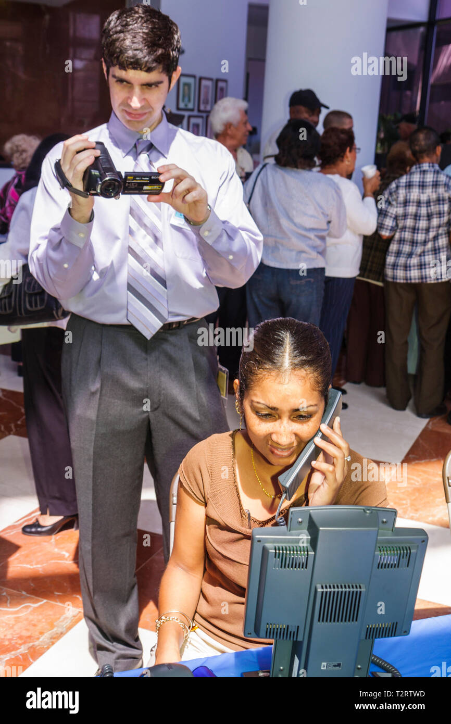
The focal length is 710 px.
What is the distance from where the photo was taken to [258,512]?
1559mm

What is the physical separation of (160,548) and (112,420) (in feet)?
3.94

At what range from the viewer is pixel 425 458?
3998 millimetres

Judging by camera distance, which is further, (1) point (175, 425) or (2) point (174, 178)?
(1) point (175, 425)

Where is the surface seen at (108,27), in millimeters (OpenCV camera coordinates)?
(-282, -807, 1723)

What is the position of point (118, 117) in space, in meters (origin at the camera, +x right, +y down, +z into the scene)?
(-0.28, -0.63, 1.85)

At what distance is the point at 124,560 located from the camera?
2.16 m

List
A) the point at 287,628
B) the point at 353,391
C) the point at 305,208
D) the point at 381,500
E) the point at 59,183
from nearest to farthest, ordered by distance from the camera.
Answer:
1. the point at 287,628
2. the point at 381,500
3. the point at 59,183
4. the point at 305,208
5. the point at 353,391

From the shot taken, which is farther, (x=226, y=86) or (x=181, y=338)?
(x=226, y=86)

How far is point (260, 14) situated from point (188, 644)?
38.6 ft

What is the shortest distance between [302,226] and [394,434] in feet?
4.75

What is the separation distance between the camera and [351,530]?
3.08ft

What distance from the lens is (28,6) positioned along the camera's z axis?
622 centimetres

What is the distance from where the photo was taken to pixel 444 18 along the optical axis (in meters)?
8.76

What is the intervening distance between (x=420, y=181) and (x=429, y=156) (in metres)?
0.15

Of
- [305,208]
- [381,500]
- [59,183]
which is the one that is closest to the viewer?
[381,500]

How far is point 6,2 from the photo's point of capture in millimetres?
6129

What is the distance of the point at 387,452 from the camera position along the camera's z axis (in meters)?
4.05

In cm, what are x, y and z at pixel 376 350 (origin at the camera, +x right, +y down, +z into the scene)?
(109, -8, 517)

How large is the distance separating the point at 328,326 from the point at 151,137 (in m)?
2.70

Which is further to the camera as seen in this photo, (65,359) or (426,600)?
(426,600)

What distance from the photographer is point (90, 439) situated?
6.54 ft

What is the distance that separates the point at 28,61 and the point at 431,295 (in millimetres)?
4191
